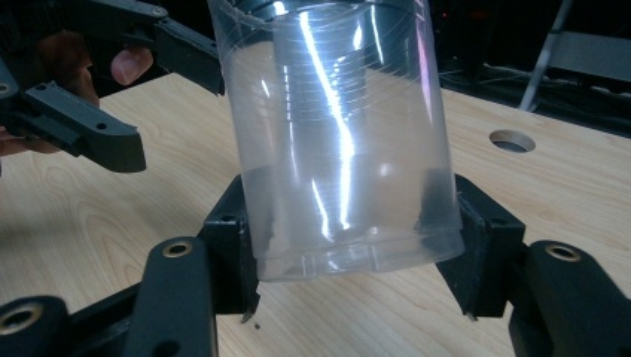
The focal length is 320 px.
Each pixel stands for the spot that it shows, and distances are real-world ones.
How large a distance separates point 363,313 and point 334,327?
0.079 feet

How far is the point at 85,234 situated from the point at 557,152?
0.501 metres

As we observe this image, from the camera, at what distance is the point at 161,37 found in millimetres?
158

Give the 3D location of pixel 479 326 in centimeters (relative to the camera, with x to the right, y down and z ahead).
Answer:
(11.3, 10.2, 22.0)

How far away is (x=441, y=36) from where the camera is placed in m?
1.862

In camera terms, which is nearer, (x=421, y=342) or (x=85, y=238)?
(x=421, y=342)

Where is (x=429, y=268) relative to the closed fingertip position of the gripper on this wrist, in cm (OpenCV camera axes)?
(8.2, 6.6, 14.5)

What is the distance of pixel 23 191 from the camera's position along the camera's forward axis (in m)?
0.352

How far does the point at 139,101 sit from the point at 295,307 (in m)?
0.439

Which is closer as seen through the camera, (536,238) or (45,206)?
(536,238)

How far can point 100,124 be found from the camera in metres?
0.113

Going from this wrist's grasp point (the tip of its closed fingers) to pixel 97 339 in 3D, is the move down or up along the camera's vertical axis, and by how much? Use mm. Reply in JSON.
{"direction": "down", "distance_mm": 23}

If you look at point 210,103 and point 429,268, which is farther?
point 210,103

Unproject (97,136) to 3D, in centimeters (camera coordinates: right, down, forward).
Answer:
(-7.6, -1.5, 11.3)

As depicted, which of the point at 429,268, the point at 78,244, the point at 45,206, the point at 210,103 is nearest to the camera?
the point at 429,268

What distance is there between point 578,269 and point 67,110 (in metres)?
0.151

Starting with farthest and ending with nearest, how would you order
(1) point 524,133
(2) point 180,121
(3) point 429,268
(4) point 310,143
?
(2) point 180,121 > (1) point 524,133 > (3) point 429,268 > (4) point 310,143

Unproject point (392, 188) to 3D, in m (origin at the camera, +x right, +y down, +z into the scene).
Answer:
(0.016, 0.002, 0.069)

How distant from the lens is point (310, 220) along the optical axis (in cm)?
6.7

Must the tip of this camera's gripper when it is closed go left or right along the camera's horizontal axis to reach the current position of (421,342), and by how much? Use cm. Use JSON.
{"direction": "right", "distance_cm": 6.2}

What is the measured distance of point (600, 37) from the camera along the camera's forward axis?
49.51 inches

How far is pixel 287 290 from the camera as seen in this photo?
248mm

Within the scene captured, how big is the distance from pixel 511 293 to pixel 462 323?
0.584 feet

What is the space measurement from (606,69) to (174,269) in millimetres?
1785

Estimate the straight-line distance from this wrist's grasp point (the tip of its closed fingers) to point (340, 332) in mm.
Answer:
148

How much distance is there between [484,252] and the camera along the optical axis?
7.1 centimetres

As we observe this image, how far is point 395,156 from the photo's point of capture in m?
0.069
